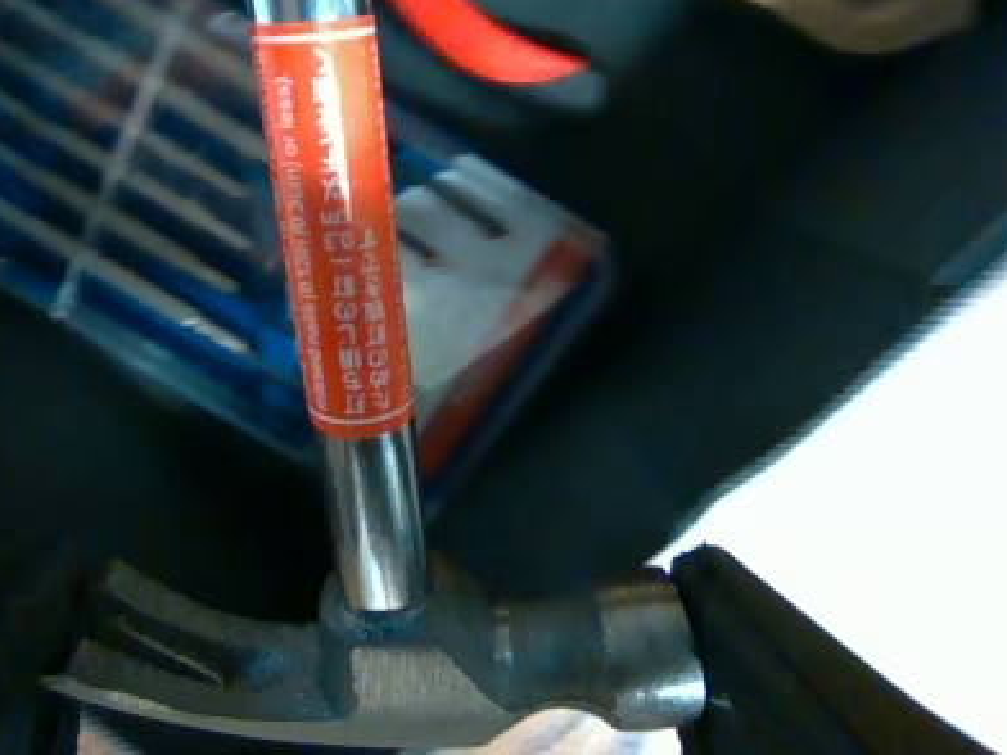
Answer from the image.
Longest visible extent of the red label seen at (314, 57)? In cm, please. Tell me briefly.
The object referred to as the red label seen at (314, 57) is roughly 3.7cm long.
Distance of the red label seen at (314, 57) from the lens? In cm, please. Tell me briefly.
The range from the camera to the red label seen at (314, 57) is 6.7cm.
